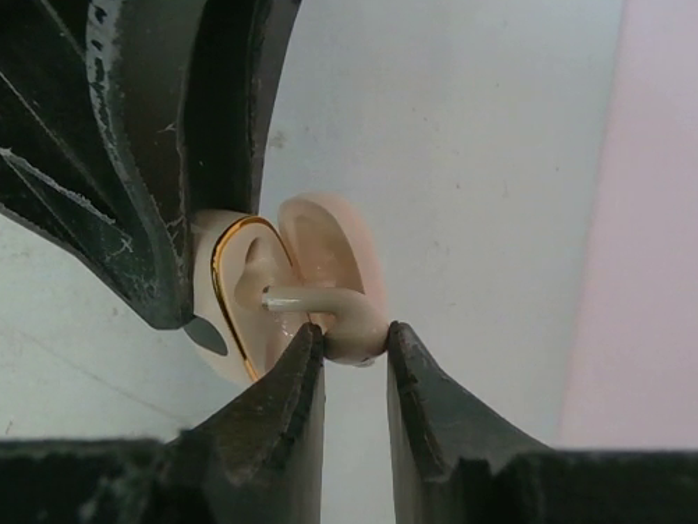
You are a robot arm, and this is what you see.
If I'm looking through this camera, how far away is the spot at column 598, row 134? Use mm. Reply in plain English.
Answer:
From the viewpoint of this photo, the spot at column 598, row 134 is 655 millimeters away.
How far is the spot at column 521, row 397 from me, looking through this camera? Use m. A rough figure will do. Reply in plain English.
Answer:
The spot at column 521, row 397 has a depth from the camera of 0.65 meters.
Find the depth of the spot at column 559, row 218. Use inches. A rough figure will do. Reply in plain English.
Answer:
The range from the camera to the spot at column 559, row 218 is 25 inches.
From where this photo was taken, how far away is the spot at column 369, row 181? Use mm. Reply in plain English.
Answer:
Seen from the camera, the spot at column 369, row 181 lies at a depth of 437 millimeters.
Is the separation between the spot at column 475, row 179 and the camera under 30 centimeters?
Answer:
nope
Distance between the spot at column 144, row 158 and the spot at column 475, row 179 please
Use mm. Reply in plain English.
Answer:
A straight line from the spot at column 144, row 158 to the spot at column 475, row 179 would be 452 millimeters long.
